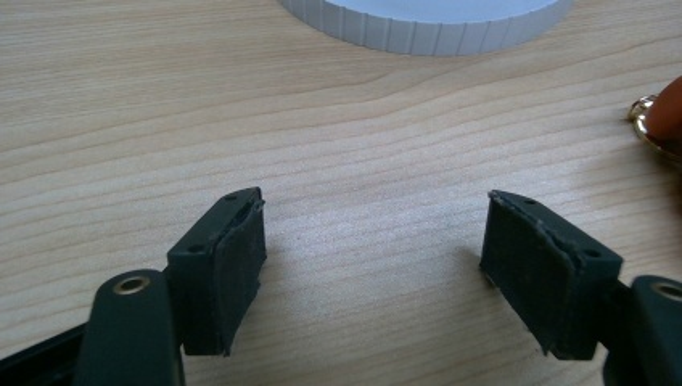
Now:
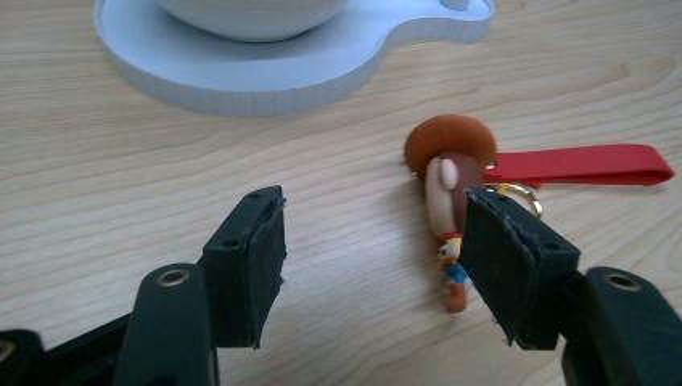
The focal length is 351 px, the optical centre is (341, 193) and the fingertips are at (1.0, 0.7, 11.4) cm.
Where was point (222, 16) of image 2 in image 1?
out of view
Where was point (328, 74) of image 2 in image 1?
[524, 6]
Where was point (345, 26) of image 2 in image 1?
out of view
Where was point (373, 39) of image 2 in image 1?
out of view
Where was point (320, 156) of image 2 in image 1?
[517, 106]
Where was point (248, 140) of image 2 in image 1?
[429, 83]
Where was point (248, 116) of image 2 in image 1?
[426, 55]
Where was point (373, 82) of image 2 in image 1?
[571, 19]
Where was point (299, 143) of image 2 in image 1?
[490, 90]
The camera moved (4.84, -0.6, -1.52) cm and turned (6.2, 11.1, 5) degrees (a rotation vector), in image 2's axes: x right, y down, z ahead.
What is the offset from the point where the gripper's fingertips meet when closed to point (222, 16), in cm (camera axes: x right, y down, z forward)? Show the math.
In image 1: out of view, so can't triangulate
Depth ≈ 15.6 cm
Right of the camera = (x - centre x) · depth / focal length = (222 - 341) · 15.6 / 351 = -5.3 cm
Down from the camera = (y - centre y) · depth / focal length = (16 - 193) · 15.6 / 351 = -7.9 cm
From the fingertips = (right, down, depth) - fingertips = (-5.3, -7.9, 15.6) - (1.0, 0.7, 11.4) = (-6.3, -8.6, 4.2) cm
Is that point where the fingertips would close? no
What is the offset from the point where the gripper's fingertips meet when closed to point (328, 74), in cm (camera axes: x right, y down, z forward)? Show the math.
In image 1: (524, 6)
Lens distortion: small
Corrected for the turn = (524, 6) rotated by (-6.2, -11.1, -5) degrees = (425, 53)
Shift in x = 425 - 328 = 97 px
Pixels from centre = 425 - 341 = 84 px
Depth = (focal length · move right - pixels from centre · move ahead) / shift = (351 · 4.84 - 84 · (-1.52)) / 97 = (1698.84 - (-127.68)) / 97 = 1826.52 / 97 = 18.8 cm
Right of the camera = (x - centre x) · depth / focal length = (328 - 341) · 18.8 / 351 = -0.7 cm
Down from the camera = (y - centre y) · depth / focal length = (74 - 193) · 18.8 / 351 = -6.4 cm
From the fingertips = (right, down, depth) - fingertips = (-0.7, -6.4, 18.8) - (1.0, 0.7, 11.4) = (-1.7, -7.1, 7.4) cm
Is that point where the fingertips would close? no
